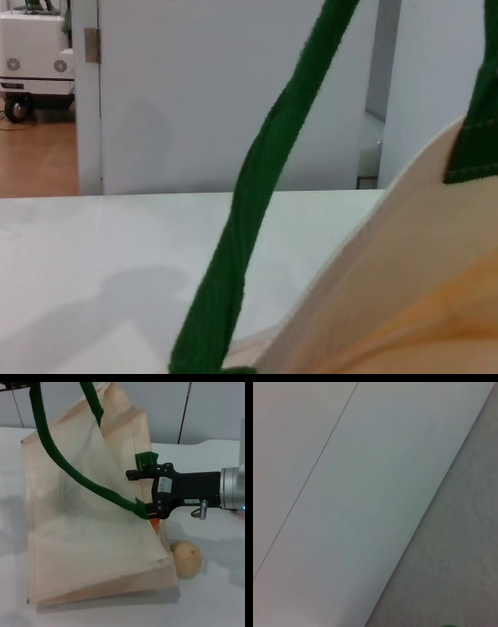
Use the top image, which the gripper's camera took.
Prompt: Compare the depth of the point at column 15, row 261 and the point at column 181, row 99; which is closer to the camera?
Response: The point at column 15, row 261, I think.

Prompt: So how far away from us is the point at column 13, row 18 in this picture? In inches, please.
Response: Close to 119.1 inches.

Prompt: How far from the point at column 18, row 245 is the point at column 181, row 99? In inches, please.
Response: I'd say 12.9 inches.

